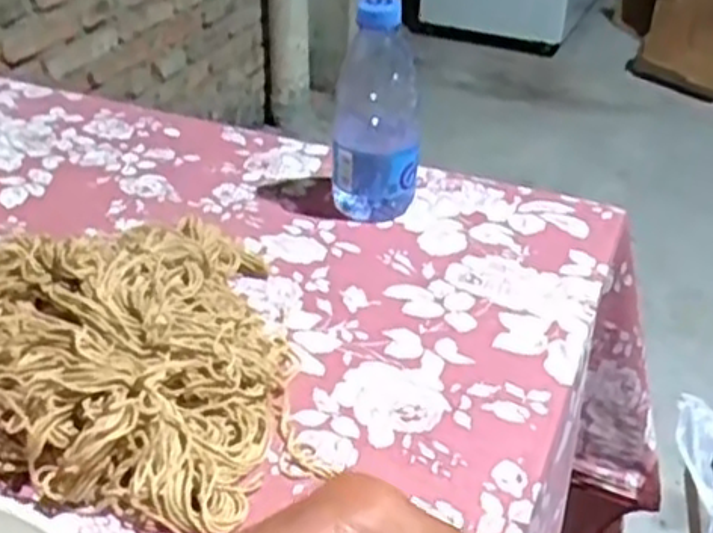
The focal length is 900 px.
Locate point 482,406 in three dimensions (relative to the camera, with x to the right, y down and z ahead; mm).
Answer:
(72, 81, 518)

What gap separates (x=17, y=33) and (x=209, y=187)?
46.85 inches

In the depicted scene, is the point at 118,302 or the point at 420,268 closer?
the point at 118,302

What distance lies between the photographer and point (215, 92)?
2530mm

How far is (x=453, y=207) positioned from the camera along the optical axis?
2.346ft

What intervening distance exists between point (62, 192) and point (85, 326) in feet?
0.917

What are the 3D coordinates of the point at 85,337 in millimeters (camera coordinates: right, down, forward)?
(-140, 37, 470)

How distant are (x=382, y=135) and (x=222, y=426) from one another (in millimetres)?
292

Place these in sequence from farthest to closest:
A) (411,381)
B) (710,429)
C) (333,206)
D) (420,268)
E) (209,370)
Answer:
(710,429), (333,206), (420,268), (411,381), (209,370)

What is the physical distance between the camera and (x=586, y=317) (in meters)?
0.589

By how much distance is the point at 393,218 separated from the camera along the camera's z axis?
70.0 cm

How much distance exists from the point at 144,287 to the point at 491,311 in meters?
0.229

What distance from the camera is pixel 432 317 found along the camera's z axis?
0.587 m

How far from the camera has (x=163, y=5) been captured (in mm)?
2175

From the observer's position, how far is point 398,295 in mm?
605

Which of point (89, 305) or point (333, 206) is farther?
point (333, 206)

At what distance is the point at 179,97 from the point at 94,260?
193.7 cm

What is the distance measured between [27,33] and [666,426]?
1.510 meters

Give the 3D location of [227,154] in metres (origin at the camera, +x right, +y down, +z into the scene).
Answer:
(-0.111, -0.096, 0.779)

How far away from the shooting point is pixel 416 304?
59.8 centimetres

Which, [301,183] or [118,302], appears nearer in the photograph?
[118,302]

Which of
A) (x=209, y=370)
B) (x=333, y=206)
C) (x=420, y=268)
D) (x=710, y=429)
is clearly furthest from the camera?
(x=710, y=429)

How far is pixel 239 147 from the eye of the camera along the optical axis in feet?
2.604
